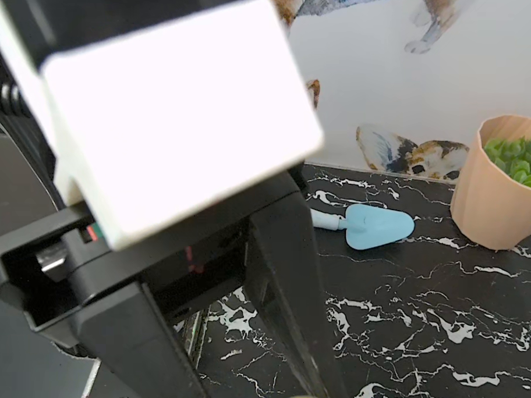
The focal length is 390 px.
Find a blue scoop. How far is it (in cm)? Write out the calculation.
Location: (376, 226)
Edges: (333, 230), (413, 219)
Span in pixels = √((413 - 333)² + (230 - 219)²) = 81 px
Real span ≈ 10.5 cm
Depth = focal length · real span / span in pixels = 390 · 10.5 / 81 = 50.6 cm
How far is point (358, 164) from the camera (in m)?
0.651
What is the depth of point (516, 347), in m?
0.450
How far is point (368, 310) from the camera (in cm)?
45.8
